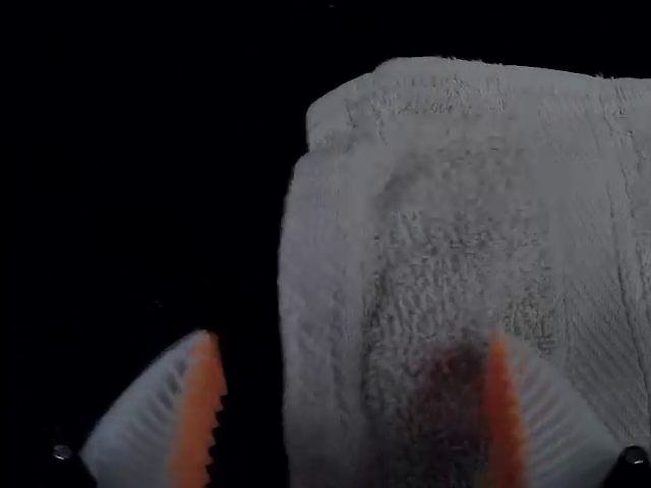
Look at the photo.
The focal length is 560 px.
What's the depth to point 431,124?
a. 36.1 cm
b. 7.9 cm
c. 16.9 cm
d. 77.4 cm
c
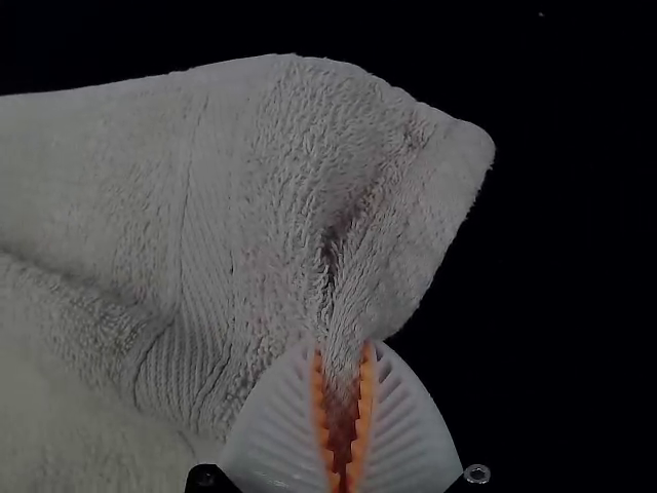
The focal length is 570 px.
What's the depth to point 275,399?
a. 19.6 cm
b. 10.6 cm
c. 5.8 cm
b
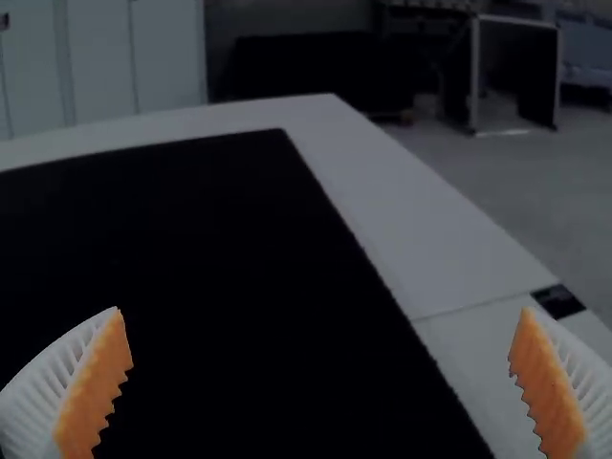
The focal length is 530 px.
What's the depth to point 334,192?
a. 69.9 cm
b. 144.5 cm
c. 33.8 cm
a
